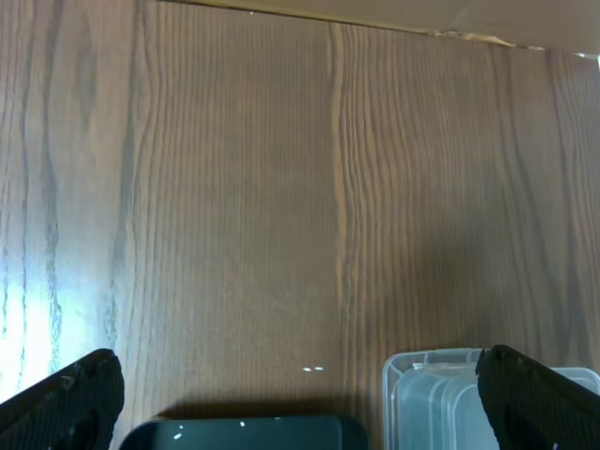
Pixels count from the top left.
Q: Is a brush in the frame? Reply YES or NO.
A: NO
Q: I'm wondering how far point (99,216) is from point (21,404). (Unit: cm) Roughly is fine. Leave out the unit.
A: 31
